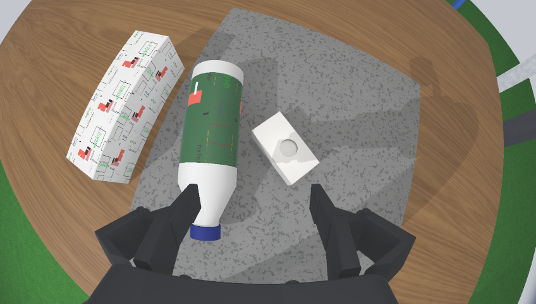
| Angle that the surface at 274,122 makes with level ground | 0° |
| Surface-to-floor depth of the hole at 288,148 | 0.4 centimeters |
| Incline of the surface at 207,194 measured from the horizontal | 29° |
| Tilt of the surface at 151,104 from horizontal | 90° |
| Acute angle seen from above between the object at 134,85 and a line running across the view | 68° |
